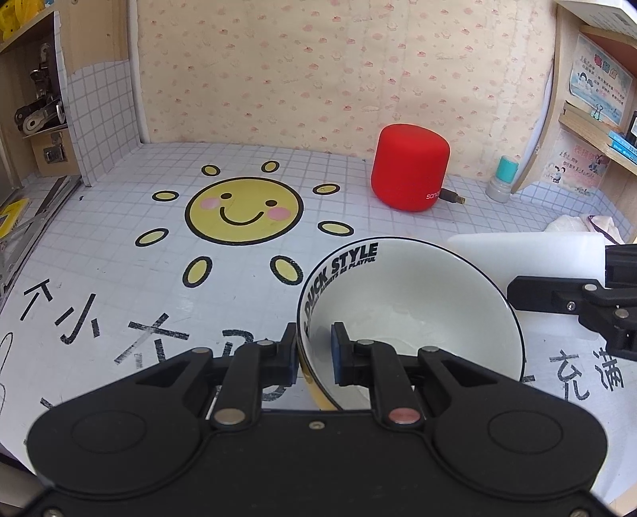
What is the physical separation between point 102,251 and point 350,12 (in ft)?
1.23

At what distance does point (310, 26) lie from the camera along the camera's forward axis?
0.27 m

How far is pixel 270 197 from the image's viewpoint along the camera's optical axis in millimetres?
306

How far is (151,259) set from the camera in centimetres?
22.6

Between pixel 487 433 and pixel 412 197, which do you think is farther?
pixel 412 197

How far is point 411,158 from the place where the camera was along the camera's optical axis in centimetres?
26.1

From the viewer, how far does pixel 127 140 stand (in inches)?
14.27

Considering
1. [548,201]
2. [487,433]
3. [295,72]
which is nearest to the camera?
[487,433]

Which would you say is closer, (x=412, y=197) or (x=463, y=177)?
(x=412, y=197)

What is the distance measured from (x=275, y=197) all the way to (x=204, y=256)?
109mm

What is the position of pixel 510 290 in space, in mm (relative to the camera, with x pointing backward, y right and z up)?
(-133, 104, -16)

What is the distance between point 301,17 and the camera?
0.27m

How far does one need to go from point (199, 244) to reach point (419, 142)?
227 mm

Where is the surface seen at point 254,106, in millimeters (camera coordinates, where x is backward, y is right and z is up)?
(-364, -84, 213)

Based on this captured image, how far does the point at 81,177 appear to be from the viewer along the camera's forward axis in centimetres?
30.3

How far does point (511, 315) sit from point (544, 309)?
19mm

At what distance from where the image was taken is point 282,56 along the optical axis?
1.015 feet

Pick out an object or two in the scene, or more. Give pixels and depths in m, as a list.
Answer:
- white sponge (525, 254): 0.126 m
- red speaker (410, 166): 0.268 m
- bowl (410, 314): 0.171 m
